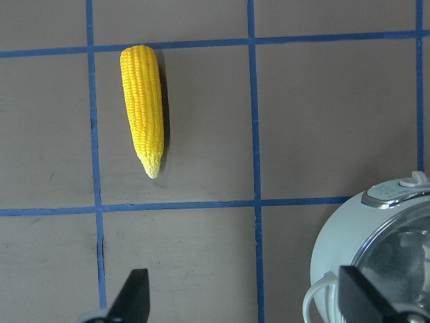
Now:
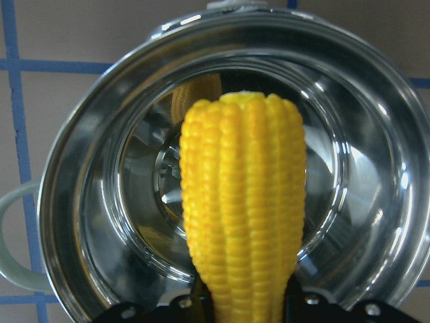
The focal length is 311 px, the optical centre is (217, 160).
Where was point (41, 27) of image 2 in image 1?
[271, 179]
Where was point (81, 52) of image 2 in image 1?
[293, 191]
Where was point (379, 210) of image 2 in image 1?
out of view
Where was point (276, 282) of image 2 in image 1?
moved
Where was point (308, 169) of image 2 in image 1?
out of view
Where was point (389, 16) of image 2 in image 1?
out of view
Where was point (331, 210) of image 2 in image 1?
out of view
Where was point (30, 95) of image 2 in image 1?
[263, 218]
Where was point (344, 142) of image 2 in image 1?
out of view
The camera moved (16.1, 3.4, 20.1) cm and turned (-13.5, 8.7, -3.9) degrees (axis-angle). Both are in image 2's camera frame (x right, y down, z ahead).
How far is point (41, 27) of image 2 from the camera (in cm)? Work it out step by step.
Match in image 1: (271, 179)
Lens distortion: small
Corrected for the turn = (271, 179) rotated by (13.5, -8.7, 3.9) degrees = (225, 107)
Disparity in x = 225 − 41 = 184 px
Pixels from centre = 225 − 217 = 8 px
Depth = (focal length × move right − pixels from centre × move ahead) / disparity = (311 × 16.1 − 8 × 20.1) / 184 = (5007.1 − 160.8) / 184 = 4846.3 / 184 = 26.3 cm
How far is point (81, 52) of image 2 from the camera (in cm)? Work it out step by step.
Match in image 1: (293, 191)
Lens distortion: small
Corrected for the turn = (293, 191) rotated by (13.5, -8.7, 3.9) degrees = (245, 121)
Disparity in x = 245 − 81 = 164 px
Pixels from centre = 245 − 217 = 28 px
Depth = (focal length × move right − pixels from centre × move ahead) / disparity = (311 × 16.1 − 28 × 20.1) / 164 = (5007.1 − 562.8) / 164 = 4444.3 / 164 = 27.1 cm
